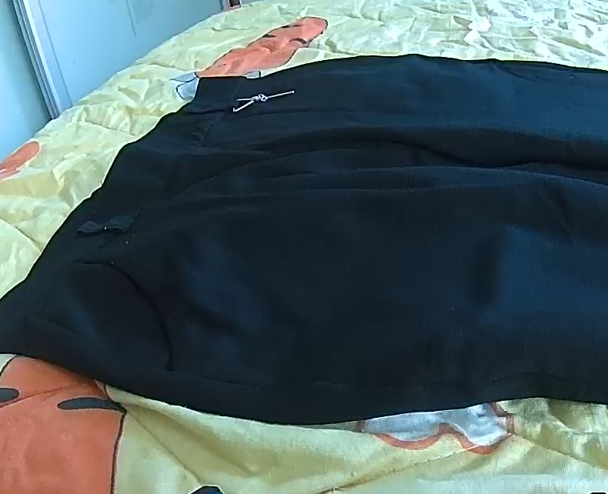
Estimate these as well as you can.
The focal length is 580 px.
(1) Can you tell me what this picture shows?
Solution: A black garment that looks like pants is laid out flat on a yellow cover with orange cartoon-like patterns.
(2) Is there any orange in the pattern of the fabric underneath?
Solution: Yes, there are orange patches.
(3) Please determine how far apart the spot at column 440, row 440 and the spot at column 595, row 87 are. (Unit: cm)
Solution: Around 33.3 cm
(4) Work out how far the black pants at column 495, row 274 is from the camera's viewpoint. (Unit: cm)
Solution: Around 21.4 cm
(5) dist the spot at column 192, row 292 to the black pants at column 495, row 274? (Unit: cm)
Solution: Around 12.4 cm
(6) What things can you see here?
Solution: A pair of black pants, a yellow bedspread with orange designs, and part of a pale wall or door in the corner.
